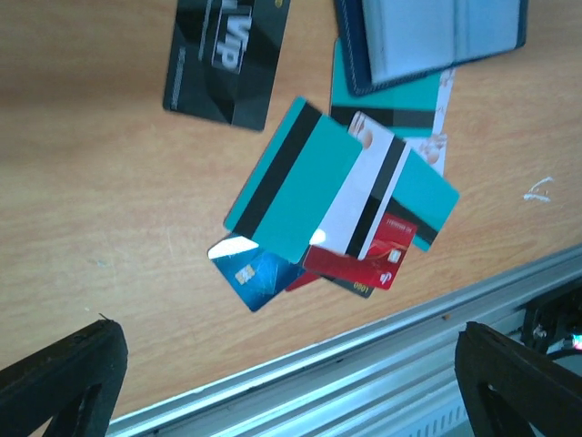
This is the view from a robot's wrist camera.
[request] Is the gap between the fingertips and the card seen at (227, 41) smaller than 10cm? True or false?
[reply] False.
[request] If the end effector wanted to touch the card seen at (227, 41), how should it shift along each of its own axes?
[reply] Left by 3.2cm, up by 7.3cm and forward by 12.2cm.
